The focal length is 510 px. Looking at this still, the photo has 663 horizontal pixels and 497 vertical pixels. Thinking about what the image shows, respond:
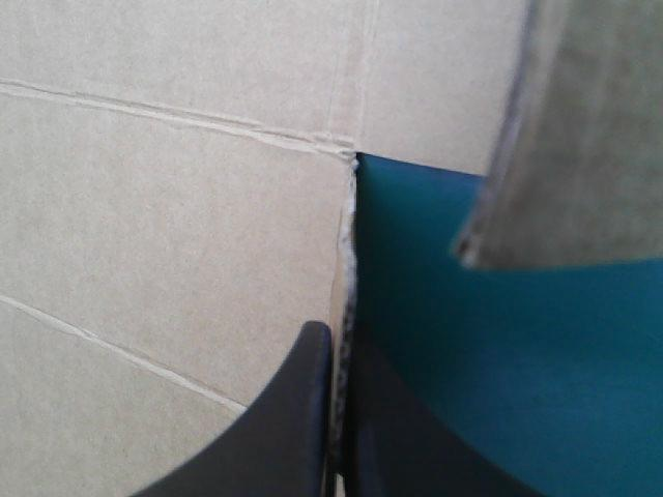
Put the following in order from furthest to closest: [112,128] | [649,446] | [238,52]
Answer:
[112,128] → [238,52] → [649,446]

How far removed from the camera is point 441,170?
5.65 inches

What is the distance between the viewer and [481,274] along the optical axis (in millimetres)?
142

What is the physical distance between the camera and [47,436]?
0.839 ft

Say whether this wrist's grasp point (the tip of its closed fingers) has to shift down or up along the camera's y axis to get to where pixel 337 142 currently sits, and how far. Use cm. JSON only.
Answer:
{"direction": "up", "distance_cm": 5.8}

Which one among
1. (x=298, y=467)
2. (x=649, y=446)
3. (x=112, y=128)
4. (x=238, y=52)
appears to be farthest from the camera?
(x=112, y=128)

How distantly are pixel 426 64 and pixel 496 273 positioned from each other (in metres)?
0.061

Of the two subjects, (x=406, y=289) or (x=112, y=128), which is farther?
(x=112, y=128)

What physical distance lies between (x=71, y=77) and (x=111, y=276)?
83 millimetres

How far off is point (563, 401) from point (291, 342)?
0.086 m

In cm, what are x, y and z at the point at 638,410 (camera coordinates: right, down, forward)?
(7.8, 4.7, 13.0)

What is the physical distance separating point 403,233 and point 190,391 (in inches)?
4.47

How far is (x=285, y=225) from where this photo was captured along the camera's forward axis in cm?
17.2

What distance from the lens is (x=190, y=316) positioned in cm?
19.9

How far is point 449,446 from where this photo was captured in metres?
0.072

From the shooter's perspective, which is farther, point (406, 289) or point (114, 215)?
point (114, 215)

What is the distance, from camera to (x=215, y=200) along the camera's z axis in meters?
0.184

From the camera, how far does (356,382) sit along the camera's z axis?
9.1 cm

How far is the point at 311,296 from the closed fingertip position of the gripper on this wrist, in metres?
0.050

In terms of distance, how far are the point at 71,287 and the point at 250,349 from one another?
9.8cm

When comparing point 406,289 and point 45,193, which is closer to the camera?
point 406,289

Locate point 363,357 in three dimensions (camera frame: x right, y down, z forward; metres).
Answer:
(0.006, 0.026, 0.099)

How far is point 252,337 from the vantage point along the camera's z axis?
0.185 metres

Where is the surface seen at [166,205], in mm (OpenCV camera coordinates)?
(-63, -7, 196)

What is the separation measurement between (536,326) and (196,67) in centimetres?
13.7

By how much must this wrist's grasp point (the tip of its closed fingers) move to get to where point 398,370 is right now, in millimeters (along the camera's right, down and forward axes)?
(20, 13, 35)

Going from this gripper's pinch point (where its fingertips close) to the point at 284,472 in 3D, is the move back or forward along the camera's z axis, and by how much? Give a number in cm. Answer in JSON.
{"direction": "back", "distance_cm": 5.8}
